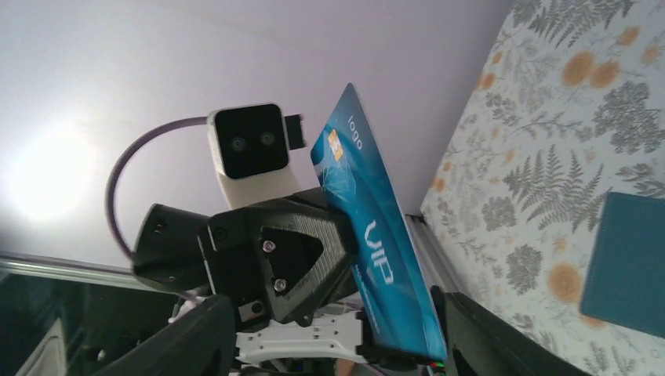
Input: If this photo were turned upside down, would the grey-blue card at [624, 293] show up to the right or left of the blue credit card at [347, 160]?
[A] right [B] left
Output: B
Input: Which half of the photo should I crop off to remove the grey-blue card at [624, 293], right or left?
[A] left [B] right
Output: B
Input: If the blue credit card at [347, 160] and the grey-blue card at [624, 293] were lined up directly in front of the lens without changing how far each is from it, which would stay fully visible, the blue credit card at [347, 160] or the grey-blue card at [624, 293]?
[A] the blue credit card [B] the grey-blue card
Output: A
